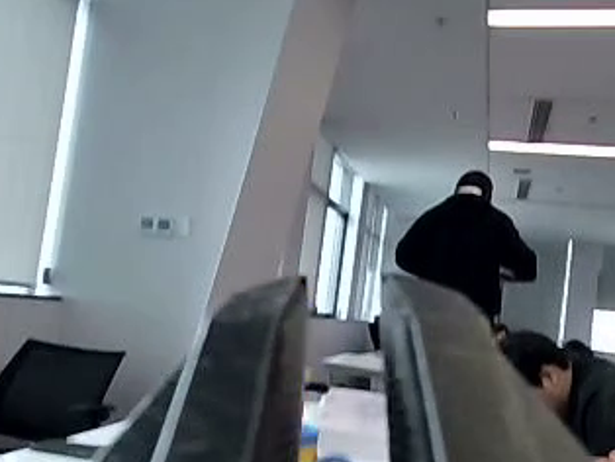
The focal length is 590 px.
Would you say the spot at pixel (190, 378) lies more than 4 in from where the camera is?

no

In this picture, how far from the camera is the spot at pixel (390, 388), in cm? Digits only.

7.1

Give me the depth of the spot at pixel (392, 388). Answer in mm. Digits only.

70

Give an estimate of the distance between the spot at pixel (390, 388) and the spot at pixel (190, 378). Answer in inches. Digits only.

0.9

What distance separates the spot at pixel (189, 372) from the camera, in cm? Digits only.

6.7

